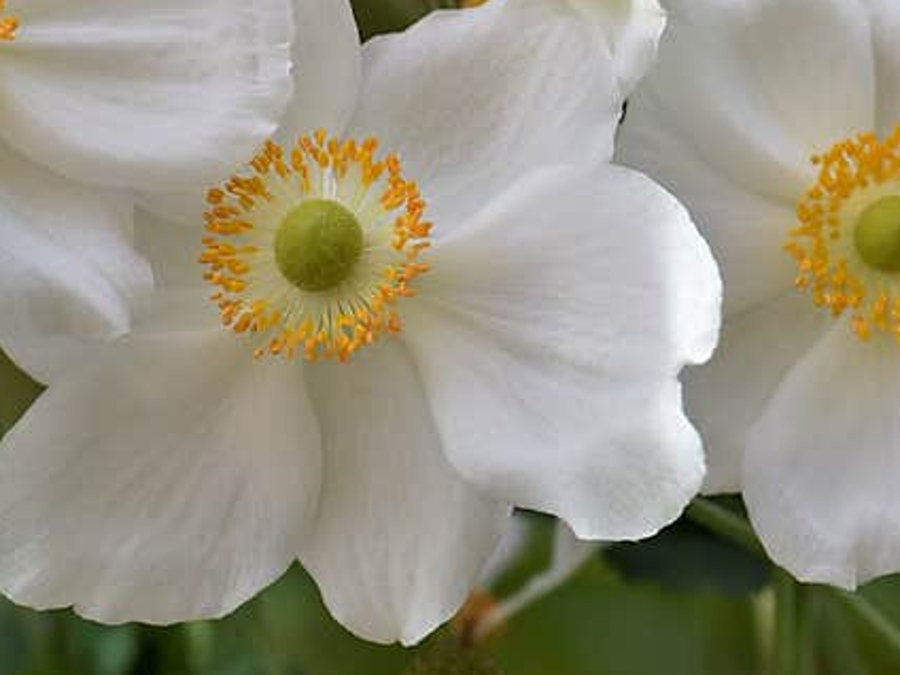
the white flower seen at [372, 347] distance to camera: 29.8 centimetres
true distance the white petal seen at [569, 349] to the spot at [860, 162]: 3.2 centimetres
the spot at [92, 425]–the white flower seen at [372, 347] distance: 2.6 centimetres
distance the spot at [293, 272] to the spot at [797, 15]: 4.7 centimetres
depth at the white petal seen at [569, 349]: 28.9 centimetres
